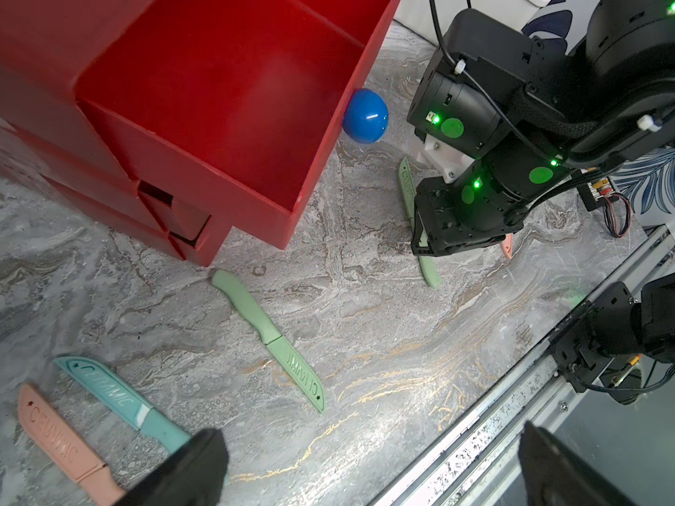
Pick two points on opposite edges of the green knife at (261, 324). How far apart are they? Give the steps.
Real size: about 16.4 cm
Edges: (216, 270), (324, 399)
Size in pixels = sqrt((324 - 216)^2 + (399 - 270)^2) = 168 px
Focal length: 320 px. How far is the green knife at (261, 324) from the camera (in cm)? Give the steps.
Depth = focal length * real size / size in pixels = 320 * 16.4 / 168 = 31.2 cm
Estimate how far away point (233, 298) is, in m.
0.318
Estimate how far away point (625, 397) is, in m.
0.455
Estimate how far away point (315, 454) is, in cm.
31.4
